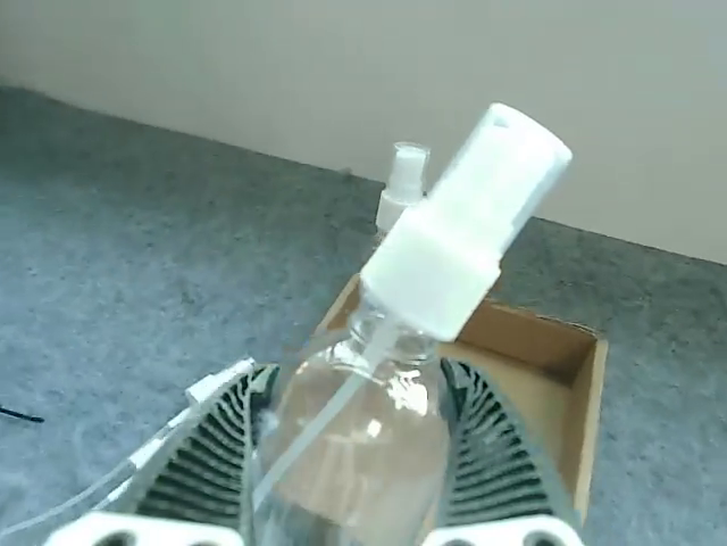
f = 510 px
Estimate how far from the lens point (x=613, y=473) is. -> 27.4 cm.
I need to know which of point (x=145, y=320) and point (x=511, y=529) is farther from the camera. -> Point (x=145, y=320).
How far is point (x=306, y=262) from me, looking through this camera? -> 39.4 cm.
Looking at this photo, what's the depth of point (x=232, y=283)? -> 37.7 cm.
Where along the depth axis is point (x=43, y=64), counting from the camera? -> 55.8 cm.
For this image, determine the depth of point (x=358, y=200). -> 45.1 cm.
